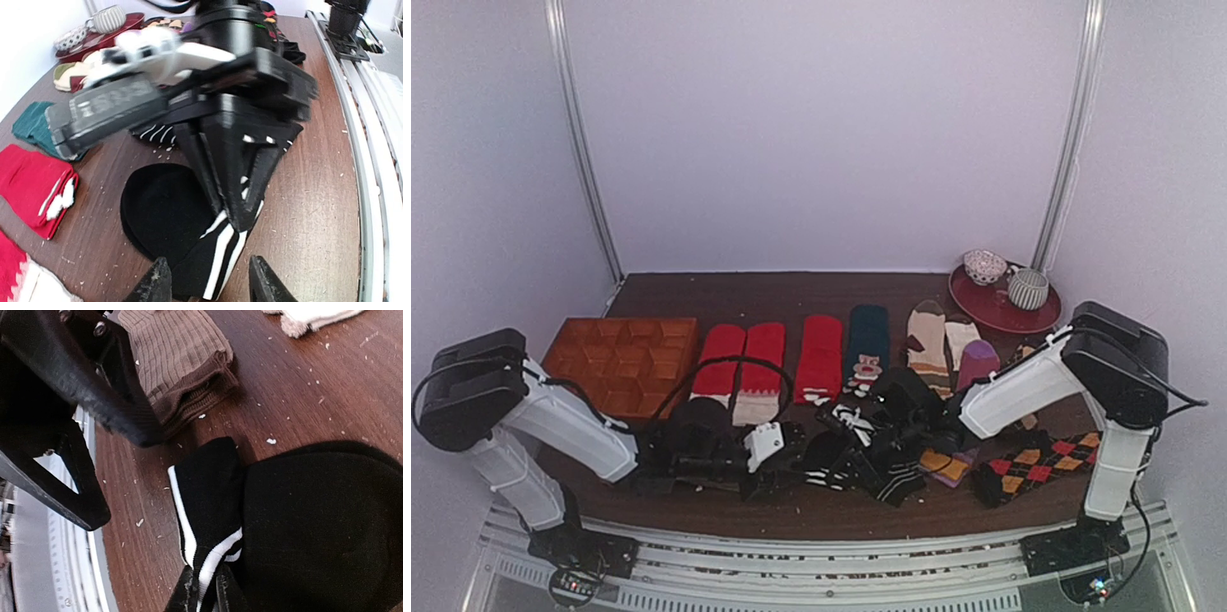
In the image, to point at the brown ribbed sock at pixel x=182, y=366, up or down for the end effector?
up
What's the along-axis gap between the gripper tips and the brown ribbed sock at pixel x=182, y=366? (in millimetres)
99 mm
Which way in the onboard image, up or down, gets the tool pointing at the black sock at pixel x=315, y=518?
up
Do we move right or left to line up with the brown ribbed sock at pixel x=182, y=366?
left
